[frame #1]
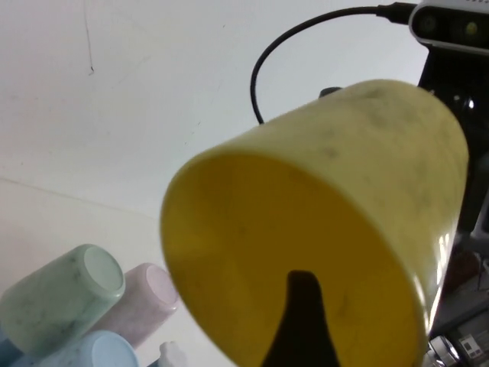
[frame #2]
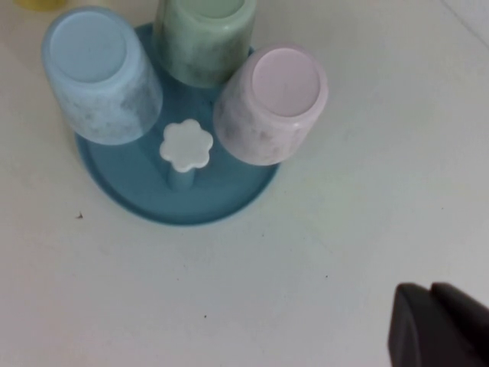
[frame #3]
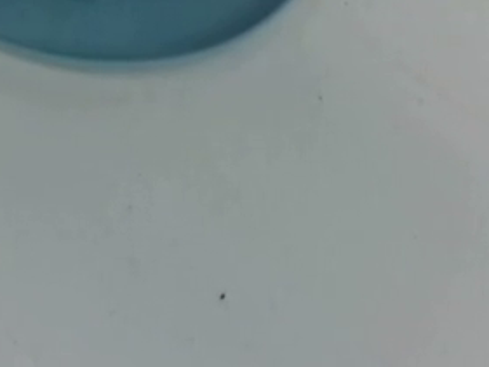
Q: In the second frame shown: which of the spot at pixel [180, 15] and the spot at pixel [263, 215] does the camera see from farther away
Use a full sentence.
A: Given the spot at pixel [180, 15] and the spot at pixel [263, 215], the farther one from the lens is the spot at pixel [263, 215].
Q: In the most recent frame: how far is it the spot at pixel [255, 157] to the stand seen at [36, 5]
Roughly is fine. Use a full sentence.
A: Measured point to point, the spot at pixel [255, 157] and the stand seen at [36, 5] are 0.09 m apart.
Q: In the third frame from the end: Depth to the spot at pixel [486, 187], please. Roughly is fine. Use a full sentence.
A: The estimated depth of the spot at pixel [486, 187] from the camera is 0.20 m.
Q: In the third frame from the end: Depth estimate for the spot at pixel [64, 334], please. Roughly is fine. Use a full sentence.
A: Seen from the camera, the spot at pixel [64, 334] lies at a depth of 0.40 m.
